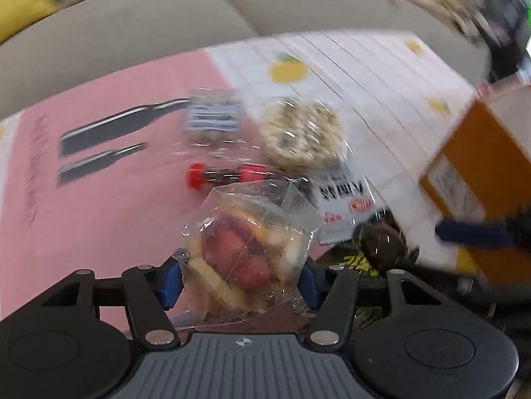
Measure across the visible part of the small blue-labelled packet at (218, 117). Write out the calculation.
True size ~ 5.5 cm
Opposite edges: (185, 115), (242, 119)
Size in the image = sqrt((242 - 185)**2 + (119 - 115)**2) = 57 px
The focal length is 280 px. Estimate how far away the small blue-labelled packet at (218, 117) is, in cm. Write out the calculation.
Distance from the camera = focal length * true size / size in the image = 280 * 5.5 / 57 = 27.0 cm
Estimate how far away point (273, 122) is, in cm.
24.5
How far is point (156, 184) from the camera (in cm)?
23.6
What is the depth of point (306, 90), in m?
0.318
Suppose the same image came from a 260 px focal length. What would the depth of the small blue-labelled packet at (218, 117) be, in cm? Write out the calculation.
Distance from the camera = focal length * true size / size in the image = 260 * 5.5 / 57 = 25.1 cm
